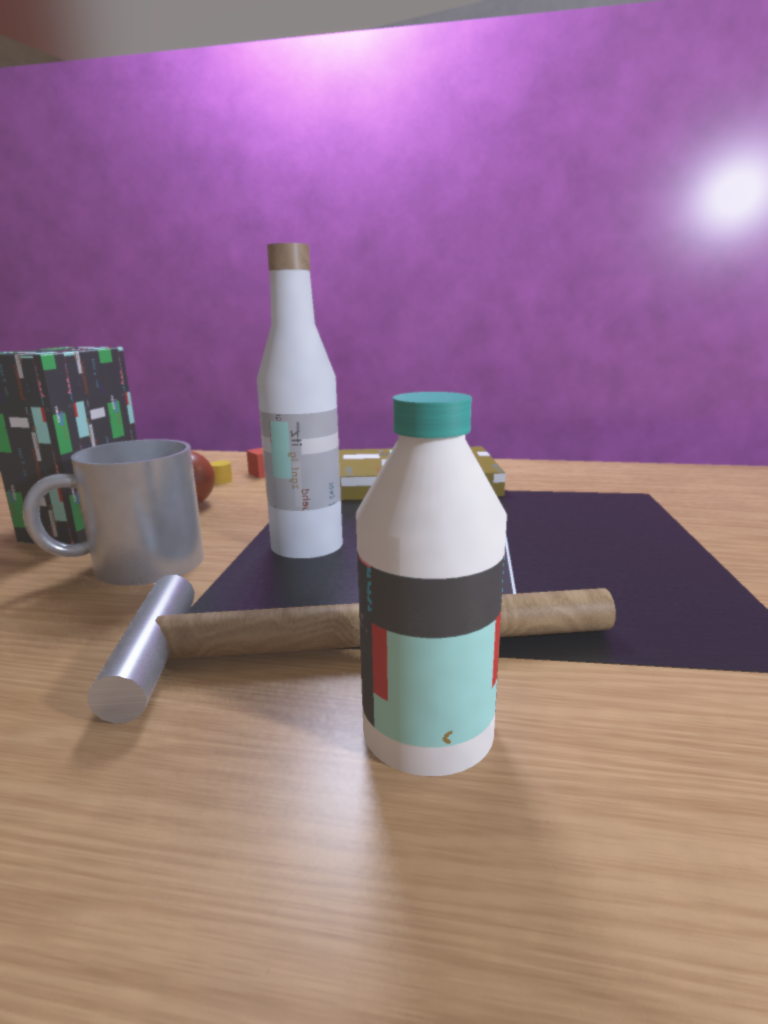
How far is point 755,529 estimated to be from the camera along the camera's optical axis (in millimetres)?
507

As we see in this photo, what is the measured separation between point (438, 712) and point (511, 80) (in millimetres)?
870

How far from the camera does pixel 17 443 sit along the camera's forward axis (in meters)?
0.469

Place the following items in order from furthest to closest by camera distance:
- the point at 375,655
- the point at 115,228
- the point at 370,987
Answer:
1. the point at 115,228
2. the point at 375,655
3. the point at 370,987

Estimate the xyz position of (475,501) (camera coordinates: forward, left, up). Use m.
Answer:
(0.215, -0.034, 0.004)

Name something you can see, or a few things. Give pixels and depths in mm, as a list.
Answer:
- box (58,425): 459 mm
- bottle (298,416): 423 mm

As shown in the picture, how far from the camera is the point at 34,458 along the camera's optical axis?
470mm

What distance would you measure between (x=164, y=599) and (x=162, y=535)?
0.089 m

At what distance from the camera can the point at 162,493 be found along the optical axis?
0.409 m

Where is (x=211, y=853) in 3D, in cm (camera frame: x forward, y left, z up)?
(20.9, 6.3, -12.4)

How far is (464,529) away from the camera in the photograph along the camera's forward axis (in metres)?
0.210

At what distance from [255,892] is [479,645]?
0.382ft

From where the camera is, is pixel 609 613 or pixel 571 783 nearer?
pixel 571 783

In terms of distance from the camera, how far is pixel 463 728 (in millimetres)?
238

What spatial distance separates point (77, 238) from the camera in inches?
37.39

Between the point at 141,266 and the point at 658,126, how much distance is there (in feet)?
2.597

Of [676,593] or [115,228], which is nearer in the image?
[676,593]

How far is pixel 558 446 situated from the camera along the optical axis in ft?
3.023
